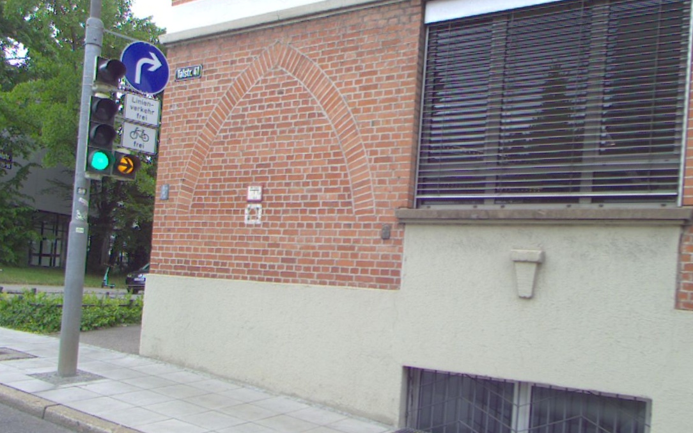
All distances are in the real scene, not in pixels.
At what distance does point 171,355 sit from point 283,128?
319 centimetres

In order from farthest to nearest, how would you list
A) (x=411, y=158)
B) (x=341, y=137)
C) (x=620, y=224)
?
1. (x=341, y=137)
2. (x=411, y=158)
3. (x=620, y=224)

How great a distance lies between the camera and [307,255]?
7262 mm

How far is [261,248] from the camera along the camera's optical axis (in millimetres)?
7666

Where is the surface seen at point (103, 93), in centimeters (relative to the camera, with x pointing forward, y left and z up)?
(735, 271, 131)

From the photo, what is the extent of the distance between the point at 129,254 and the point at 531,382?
42.3m

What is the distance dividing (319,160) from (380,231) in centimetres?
115

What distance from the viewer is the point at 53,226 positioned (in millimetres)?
49685

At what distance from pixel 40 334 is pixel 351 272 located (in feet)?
19.1

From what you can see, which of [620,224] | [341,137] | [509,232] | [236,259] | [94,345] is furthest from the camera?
[94,345]

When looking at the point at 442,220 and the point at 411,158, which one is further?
the point at 411,158

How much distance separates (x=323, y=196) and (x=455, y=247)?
1753 millimetres

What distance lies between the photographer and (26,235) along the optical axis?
120 feet

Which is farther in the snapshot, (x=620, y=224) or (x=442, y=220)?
(x=442, y=220)

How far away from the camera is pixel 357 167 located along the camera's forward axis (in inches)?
277

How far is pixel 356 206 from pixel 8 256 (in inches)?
1371

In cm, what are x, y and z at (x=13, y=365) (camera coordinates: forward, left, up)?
(739, 390, -168)

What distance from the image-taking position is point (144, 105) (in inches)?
305

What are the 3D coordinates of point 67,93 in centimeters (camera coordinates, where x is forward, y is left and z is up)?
(1305, 551, 230)

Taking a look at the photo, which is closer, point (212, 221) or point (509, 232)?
point (509, 232)

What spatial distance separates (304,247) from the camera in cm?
732

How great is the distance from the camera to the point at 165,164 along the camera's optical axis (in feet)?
28.7

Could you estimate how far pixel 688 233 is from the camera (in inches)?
203
